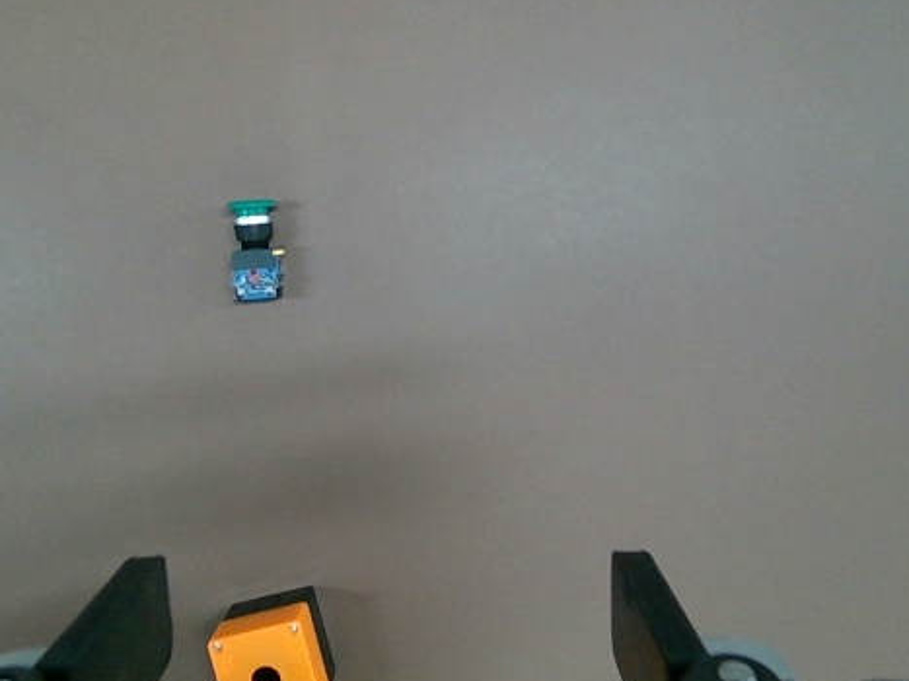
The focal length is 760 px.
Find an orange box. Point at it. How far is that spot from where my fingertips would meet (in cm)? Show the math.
Where the fingertips would meet: pixel (390, 567), depth ≈ 16.4 cm
Orange box: pixel (269, 650), depth ≈ 56.1 cm
Forward = object depth − fingertip depth = 56.1 − 16.4 = 39.7 cm
Right of the fingertips ≈ -11.7 cm
Down from the fingertips ≈ 20.8 cm
Total distance = √(forward² + right² + down²) = √(39.7² + (-11.7)² + 20.8²) = 46.3 cm
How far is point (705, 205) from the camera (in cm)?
60.4
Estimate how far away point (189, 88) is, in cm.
60.4
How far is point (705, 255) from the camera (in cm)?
60.6
